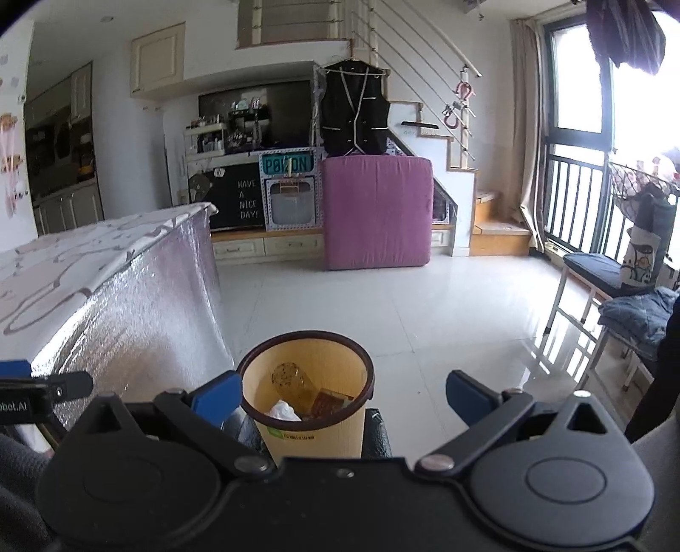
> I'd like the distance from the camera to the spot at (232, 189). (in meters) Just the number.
2.1
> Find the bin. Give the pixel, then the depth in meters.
(307, 394), 0.6 meters
